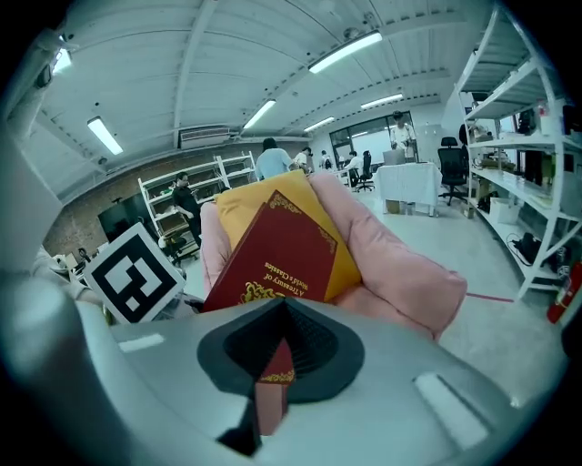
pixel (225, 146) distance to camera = 378.1 centimeters
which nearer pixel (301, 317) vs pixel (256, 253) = Pixel (301, 317)
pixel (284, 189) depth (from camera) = 47.6 centimeters
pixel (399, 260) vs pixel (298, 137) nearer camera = Pixel (399, 260)
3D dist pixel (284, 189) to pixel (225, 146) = 464.6 centimeters
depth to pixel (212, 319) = 6.5 centimeters
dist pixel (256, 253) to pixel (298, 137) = 621.7 centimeters
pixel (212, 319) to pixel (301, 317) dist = 5.5 centimeters
